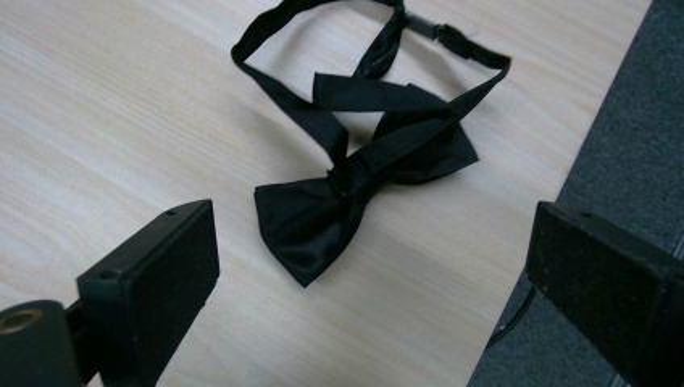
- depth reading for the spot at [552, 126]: 16.9 cm
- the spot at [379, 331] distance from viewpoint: 15.7 cm
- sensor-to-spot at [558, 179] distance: 16.6 cm
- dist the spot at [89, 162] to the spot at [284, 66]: 10.3 cm
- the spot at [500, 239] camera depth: 16.3 cm
